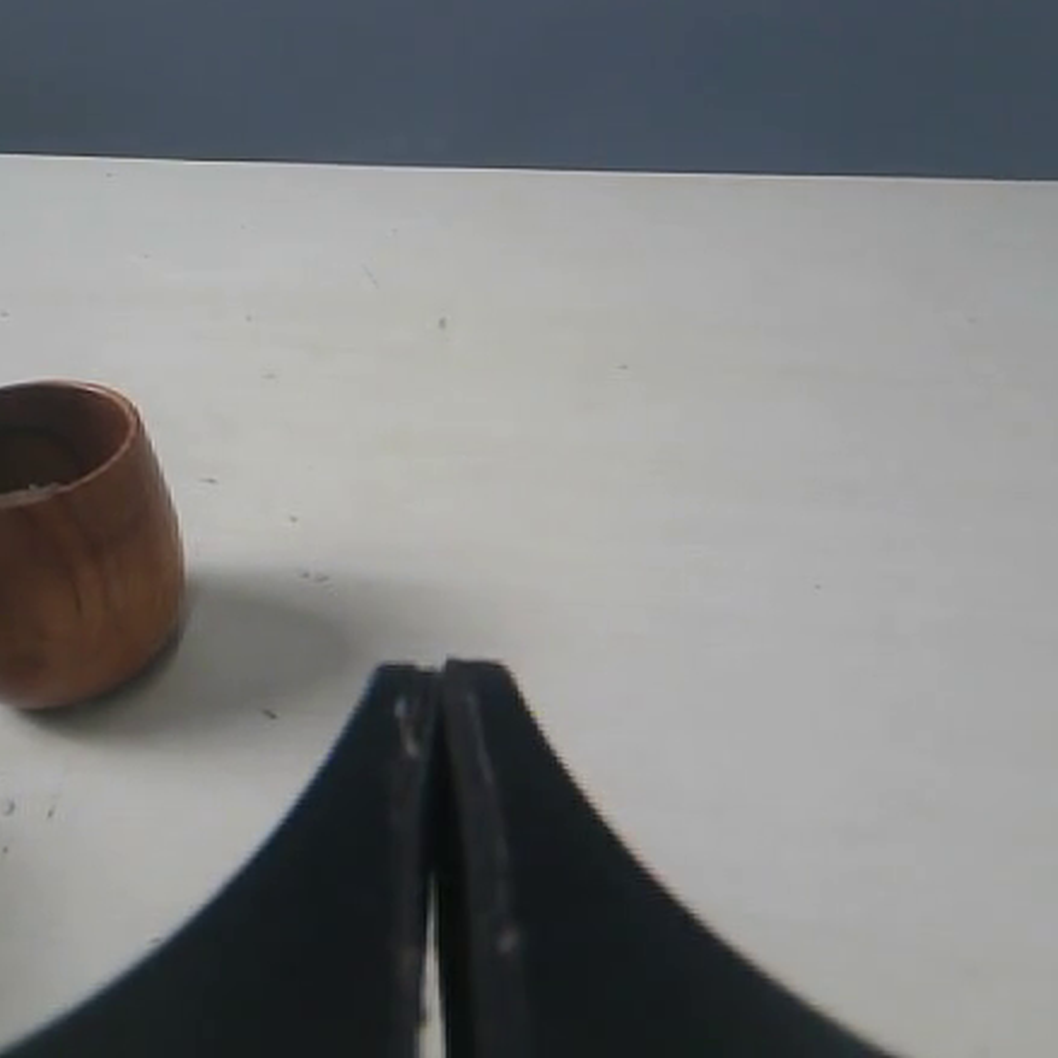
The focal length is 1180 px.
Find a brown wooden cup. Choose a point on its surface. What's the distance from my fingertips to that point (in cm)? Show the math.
Where the fingertips would meet: at (444, 746), depth ≈ 12.0 cm
Brown wooden cup: at (37, 529), depth ≈ 30.5 cm
Forward = object depth − fingertip depth = 30.5 − 12.0 = 18.5 cm
Right of the fingertips ≈ -10.5 cm
Down from the fingertips ≈ -0.7 cm
Distance = √(forward² + right² + down²) = √(18.5² + (-10.5)² + (-0.7)²) = 21.3 cm
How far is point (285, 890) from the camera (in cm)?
7.6
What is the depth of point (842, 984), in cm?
27.7
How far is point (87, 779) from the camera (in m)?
0.331
